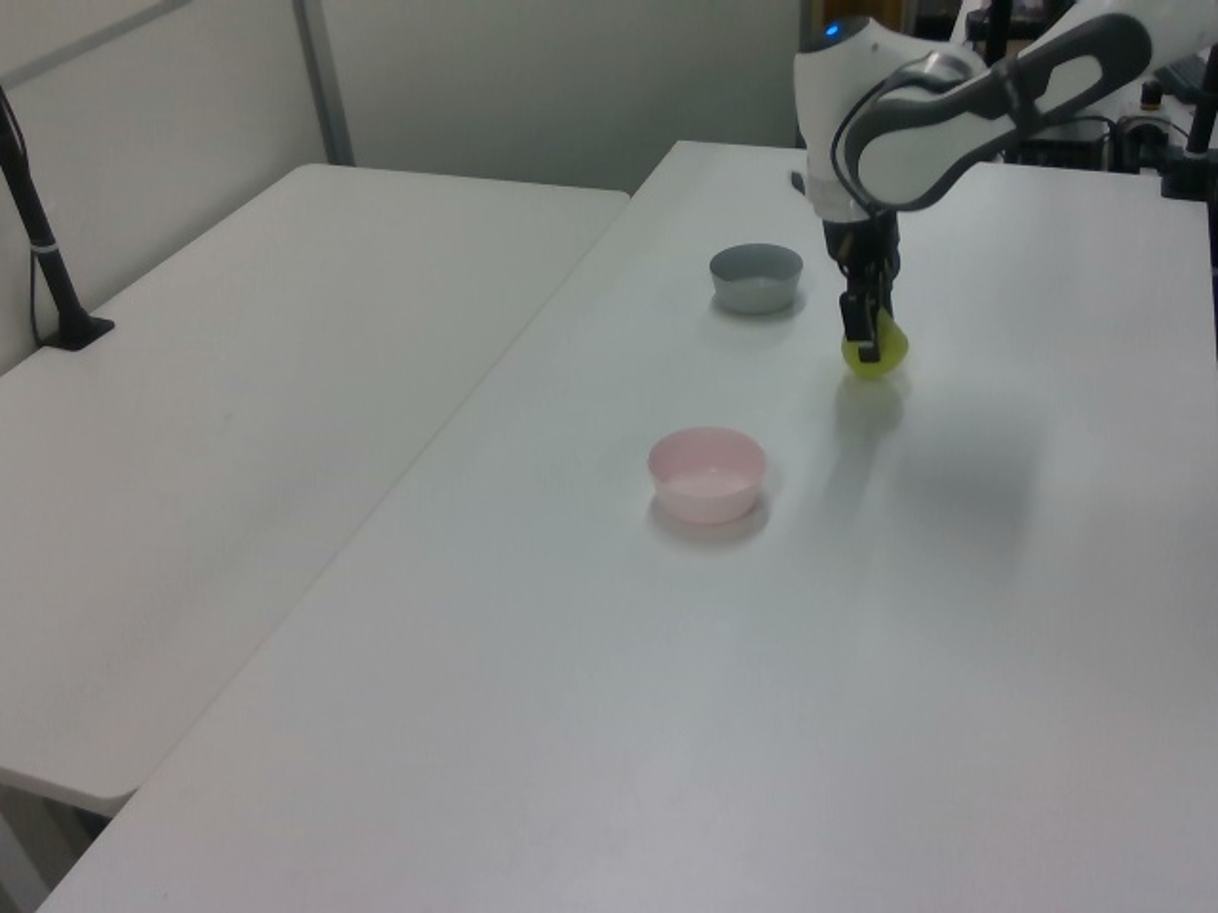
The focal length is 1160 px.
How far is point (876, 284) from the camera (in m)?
1.216
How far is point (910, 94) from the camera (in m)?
1.002
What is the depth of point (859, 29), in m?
1.056
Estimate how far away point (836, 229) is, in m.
1.176
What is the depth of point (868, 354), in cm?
125.2
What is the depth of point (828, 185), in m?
1.137
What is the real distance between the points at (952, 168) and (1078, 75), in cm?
12.1
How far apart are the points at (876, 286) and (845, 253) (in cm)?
5.5
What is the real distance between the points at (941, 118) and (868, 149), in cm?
6.5
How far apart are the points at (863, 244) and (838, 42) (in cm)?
20.7
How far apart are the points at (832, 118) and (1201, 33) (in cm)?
31.6
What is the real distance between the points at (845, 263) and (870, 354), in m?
0.110
